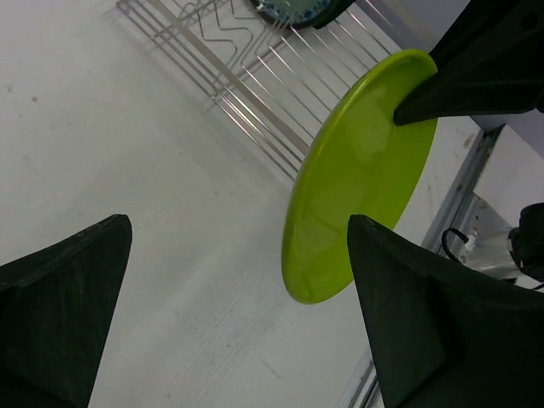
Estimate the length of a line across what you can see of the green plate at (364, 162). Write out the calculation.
Physical size ≈ 14.1 cm
Opposite edges: (297, 299), (421, 51)
Size in pixels = √((421 - 297)² + (299 - 51)²) = 277 px
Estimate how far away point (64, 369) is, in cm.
9.8
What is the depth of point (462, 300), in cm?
6.8
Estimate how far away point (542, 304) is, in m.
0.060
